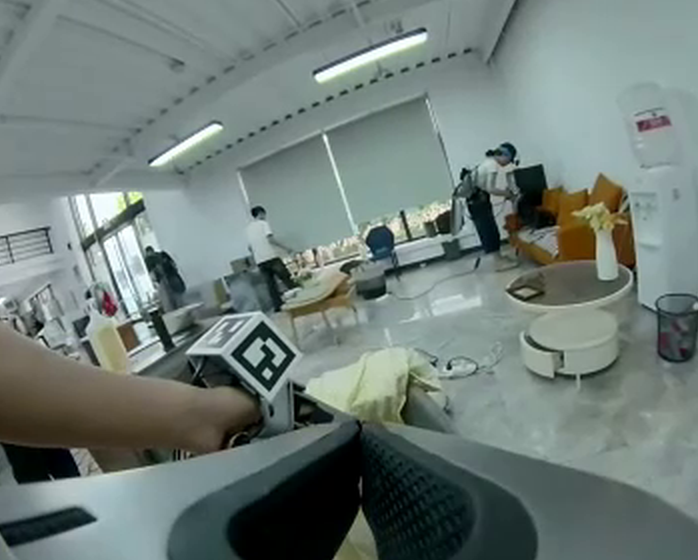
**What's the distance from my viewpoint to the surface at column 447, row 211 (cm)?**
The surface at column 447, row 211 appears at a camera distance of 426.4 cm.

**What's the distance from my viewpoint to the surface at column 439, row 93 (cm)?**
The surface at column 439, row 93 appears at a camera distance of 379.8 cm.

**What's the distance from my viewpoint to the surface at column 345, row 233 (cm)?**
The surface at column 345, row 233 appears at a camera distance of 473.8 cm.

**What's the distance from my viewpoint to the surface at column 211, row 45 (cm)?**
The surface at column 211, row 45 appears at a camera distance of 213.4 cm.

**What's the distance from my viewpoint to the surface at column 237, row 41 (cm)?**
The surface at column 237, row 41 appears at a camera distance of 221.3 cm.

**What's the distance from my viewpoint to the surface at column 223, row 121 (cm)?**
The surface at column 223, row 121 appears at a camera distance of 372.3 cm.

